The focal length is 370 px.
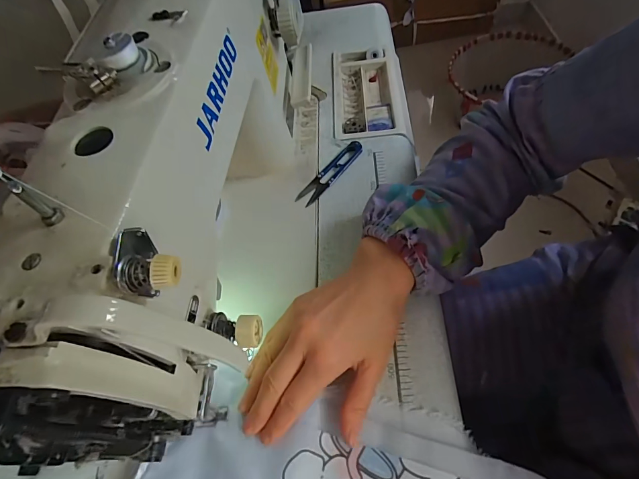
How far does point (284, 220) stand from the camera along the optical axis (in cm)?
42.3

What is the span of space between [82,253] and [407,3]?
179.0 centimetres

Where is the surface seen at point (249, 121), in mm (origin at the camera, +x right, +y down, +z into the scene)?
(-75, -128, 398)

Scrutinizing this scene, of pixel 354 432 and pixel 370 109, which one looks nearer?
pixel 354 432

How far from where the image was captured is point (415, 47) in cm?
167.9

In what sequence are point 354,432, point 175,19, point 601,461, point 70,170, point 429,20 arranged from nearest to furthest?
point 70,170
point 175,19
point 354,432
point 601,461
point 429,20

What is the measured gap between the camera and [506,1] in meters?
1.526

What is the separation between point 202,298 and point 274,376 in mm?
102

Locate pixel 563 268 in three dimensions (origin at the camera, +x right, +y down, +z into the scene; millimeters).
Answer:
(327, 37, 494)

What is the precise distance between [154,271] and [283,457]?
0.707 feet

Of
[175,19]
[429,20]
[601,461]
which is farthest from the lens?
[429,20]

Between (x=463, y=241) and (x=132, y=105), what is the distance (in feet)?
0.909

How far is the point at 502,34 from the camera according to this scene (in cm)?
132.1

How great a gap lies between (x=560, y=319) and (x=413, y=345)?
0.227 meters

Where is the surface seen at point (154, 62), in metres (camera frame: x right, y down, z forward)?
(-0.102, -0.109, 0.227)

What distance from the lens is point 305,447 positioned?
304mm

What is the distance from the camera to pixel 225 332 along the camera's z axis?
236 millimetres

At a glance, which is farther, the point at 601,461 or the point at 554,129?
the point at 601,461

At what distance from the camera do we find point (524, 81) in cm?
35.1

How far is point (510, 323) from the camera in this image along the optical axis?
46.4cm

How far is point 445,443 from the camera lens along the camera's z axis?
0.296 meters

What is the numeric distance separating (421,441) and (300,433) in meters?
0.094

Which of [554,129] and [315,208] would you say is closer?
[554,129]
